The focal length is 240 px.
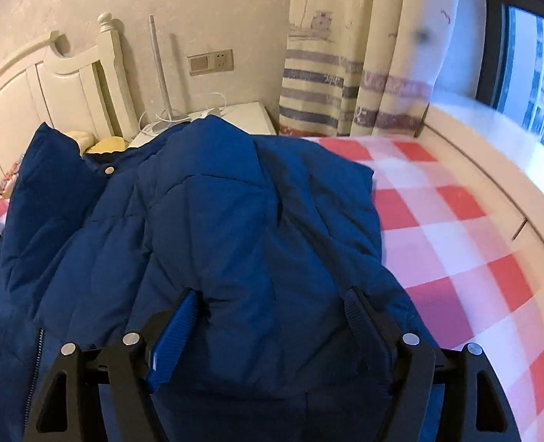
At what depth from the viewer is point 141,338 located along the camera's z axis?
68 millimetres

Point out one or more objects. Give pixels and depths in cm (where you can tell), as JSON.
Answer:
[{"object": "zipper", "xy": [38, 361]}, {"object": "red-and-white checked sheet", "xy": [444, 227], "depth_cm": 18.3}, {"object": "white headboard", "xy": [39, 91]}, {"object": "nightstand", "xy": [247, 115], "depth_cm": 77.5}, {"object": "snap button", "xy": [108, 171], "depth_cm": 23.9}]

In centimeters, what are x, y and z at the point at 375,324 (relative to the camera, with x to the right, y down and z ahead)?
(4.0, 3.9, 7.9)

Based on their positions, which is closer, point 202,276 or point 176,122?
point 202,276

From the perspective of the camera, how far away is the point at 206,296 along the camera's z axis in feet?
0.378

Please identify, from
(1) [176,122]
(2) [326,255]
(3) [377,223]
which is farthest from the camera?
(1) [176,122]

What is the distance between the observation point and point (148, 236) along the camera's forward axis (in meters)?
0.156

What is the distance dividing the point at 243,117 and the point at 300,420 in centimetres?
82.7

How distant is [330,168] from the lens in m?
0.192

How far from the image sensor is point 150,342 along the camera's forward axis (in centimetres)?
6.8

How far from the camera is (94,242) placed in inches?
6.14

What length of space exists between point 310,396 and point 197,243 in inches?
3.95

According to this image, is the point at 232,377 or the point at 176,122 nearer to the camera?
the point at 232,377

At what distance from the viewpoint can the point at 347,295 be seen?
10.6 centimetres

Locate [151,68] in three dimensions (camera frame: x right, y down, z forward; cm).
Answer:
(-46.9, -60.5, 70.5)

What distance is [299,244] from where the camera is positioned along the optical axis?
5.56 inches

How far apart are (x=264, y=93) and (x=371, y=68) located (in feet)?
2.287

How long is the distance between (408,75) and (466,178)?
0.160 metres
